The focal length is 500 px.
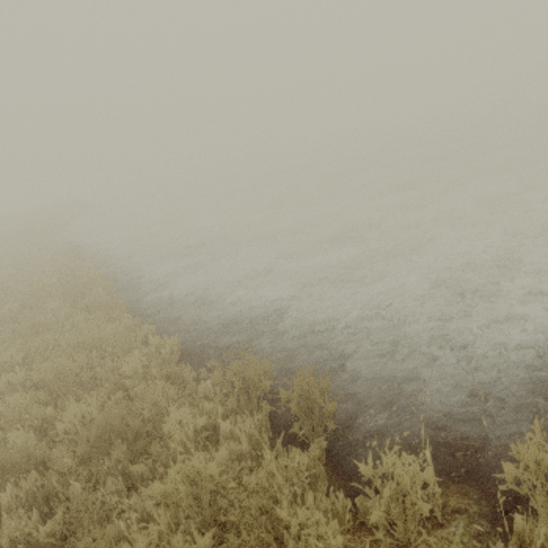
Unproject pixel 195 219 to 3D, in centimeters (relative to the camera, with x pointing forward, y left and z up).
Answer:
(2070, 318, 236)

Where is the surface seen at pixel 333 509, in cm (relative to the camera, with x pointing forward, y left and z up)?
(373, -43, -162)

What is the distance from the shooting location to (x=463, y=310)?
688 centimetres

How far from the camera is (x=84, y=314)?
955 centimetres

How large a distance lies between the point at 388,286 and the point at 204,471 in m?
5.20

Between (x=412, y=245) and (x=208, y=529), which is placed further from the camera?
(x=412, y=245)

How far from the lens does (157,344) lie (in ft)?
24.8

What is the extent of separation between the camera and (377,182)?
65.7 ft

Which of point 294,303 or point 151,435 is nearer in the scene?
point 151,435

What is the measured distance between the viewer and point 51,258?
17224 millimetres

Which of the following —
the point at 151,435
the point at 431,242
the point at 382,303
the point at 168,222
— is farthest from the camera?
the point at 168,222

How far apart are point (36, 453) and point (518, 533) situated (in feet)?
14.6

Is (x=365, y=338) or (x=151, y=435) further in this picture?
(x=365, y=338)

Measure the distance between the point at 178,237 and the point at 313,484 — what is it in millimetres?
13793

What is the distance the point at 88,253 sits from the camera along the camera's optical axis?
18.1 m

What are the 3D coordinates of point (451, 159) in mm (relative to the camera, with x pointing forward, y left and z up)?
(21905, -8084, 5265)

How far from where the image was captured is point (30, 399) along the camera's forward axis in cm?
664

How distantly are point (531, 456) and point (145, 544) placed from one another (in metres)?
2.40

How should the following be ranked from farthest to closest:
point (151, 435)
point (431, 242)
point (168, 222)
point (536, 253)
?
point (168, 222) > point (431, 242) > point (536, 253) > point (151, 435)

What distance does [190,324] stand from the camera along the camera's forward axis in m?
8.83
